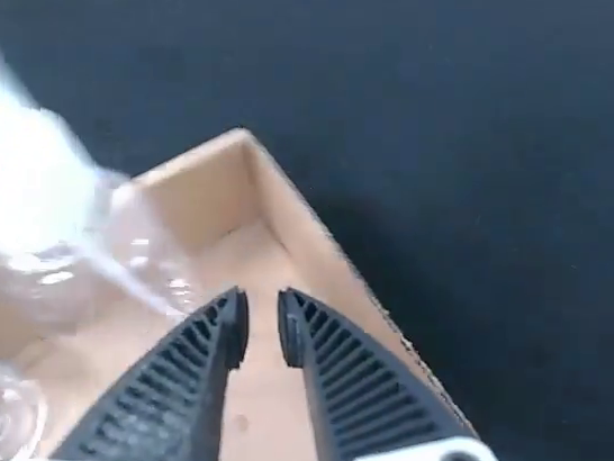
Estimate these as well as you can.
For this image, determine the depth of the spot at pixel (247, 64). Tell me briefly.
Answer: The camera is 10.6 in from the spot at pixel (247, 64).
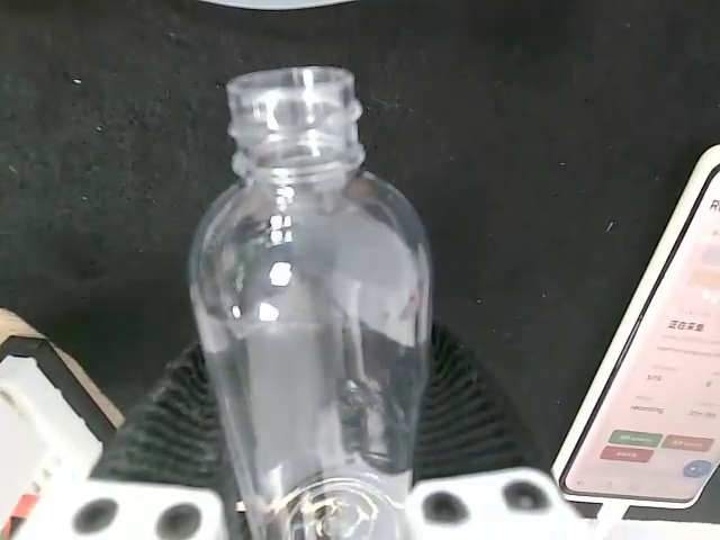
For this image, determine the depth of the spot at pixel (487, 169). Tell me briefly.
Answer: The camera is 6.7 in from the spot at pixel (487, 169).
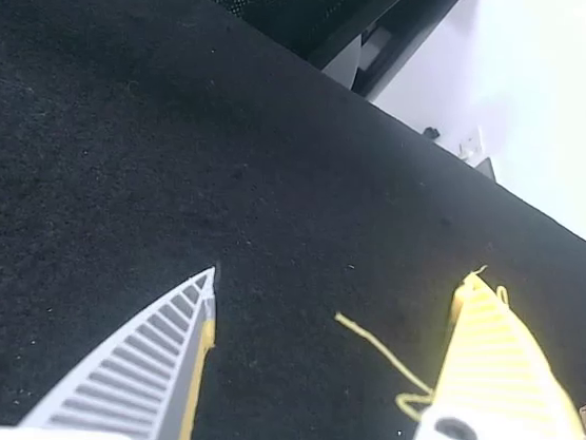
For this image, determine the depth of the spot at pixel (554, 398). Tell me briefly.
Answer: The camera is 3.4 in from the spot at pixel (554, 398).
